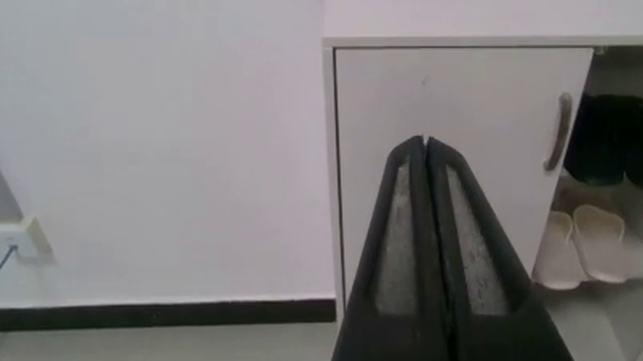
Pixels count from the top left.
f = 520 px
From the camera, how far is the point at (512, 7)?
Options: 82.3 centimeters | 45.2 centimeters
45.2 centimeters
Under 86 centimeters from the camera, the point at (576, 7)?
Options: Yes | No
Yes
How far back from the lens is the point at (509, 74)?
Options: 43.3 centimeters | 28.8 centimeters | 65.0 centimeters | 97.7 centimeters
43.3 centimeters
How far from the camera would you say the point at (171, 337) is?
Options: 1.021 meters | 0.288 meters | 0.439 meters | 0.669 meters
1.021 meters
